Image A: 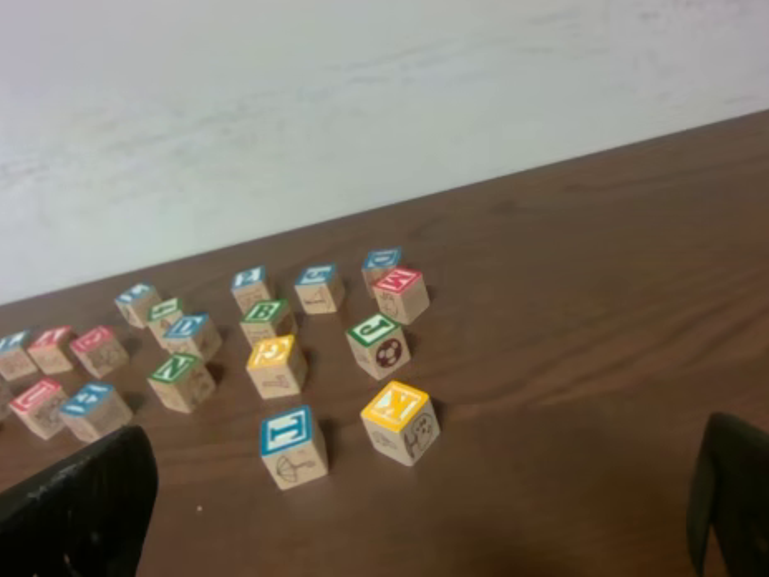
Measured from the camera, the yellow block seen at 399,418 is 29cm away.
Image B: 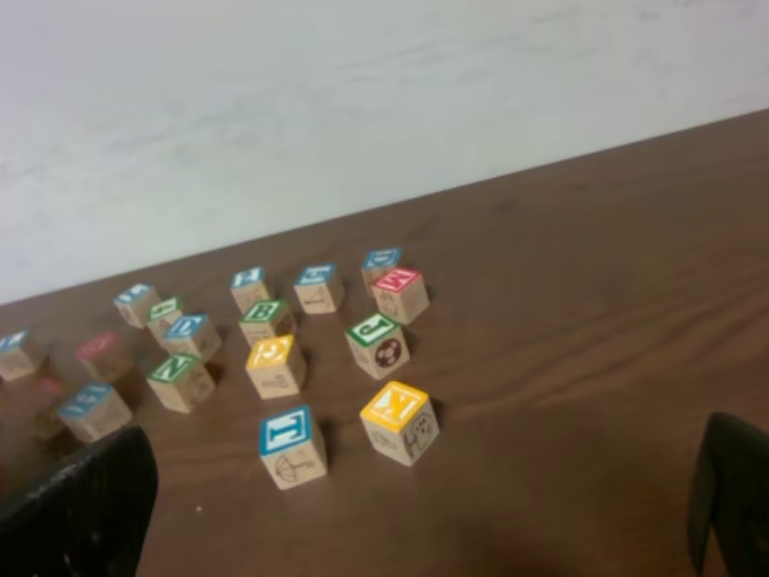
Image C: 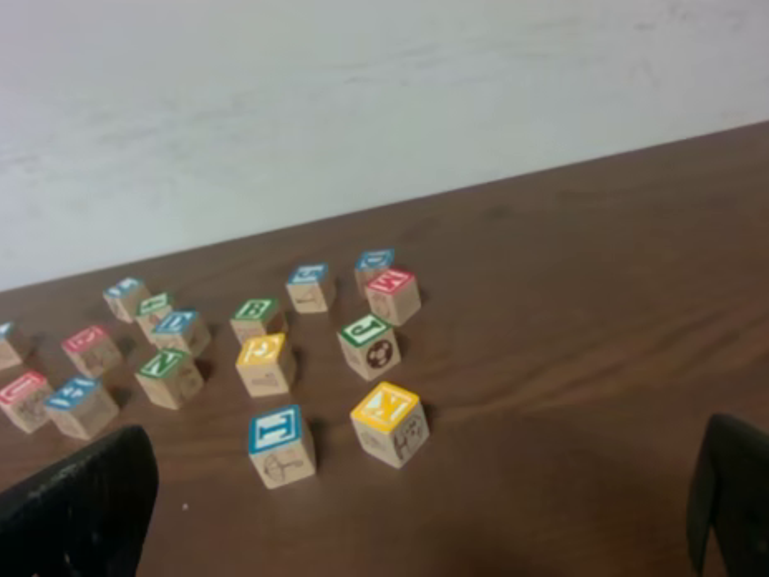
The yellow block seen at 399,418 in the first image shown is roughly 4cm across.
